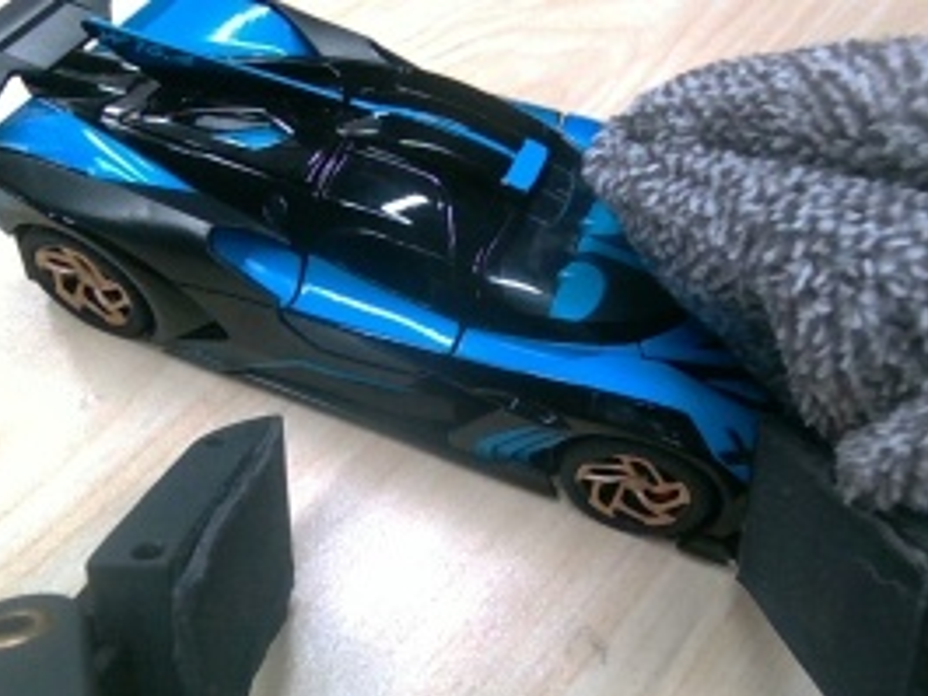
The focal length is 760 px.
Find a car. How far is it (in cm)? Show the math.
Location: (292, 211)
Edges: (295, 393), (420, 70)
Apparent size = √((420 - 295)² + (393 - 70)²) = 346 px
Physical size ≈ 5.2 cm
Depth = focal length · physical size / apparent size = 760 · 5.2 / 346 = 11.4 cm
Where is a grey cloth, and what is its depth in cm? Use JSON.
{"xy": [901, 201], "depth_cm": 8.3}
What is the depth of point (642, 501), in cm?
11.4
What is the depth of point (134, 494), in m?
0.12
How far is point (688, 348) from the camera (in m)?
0.10
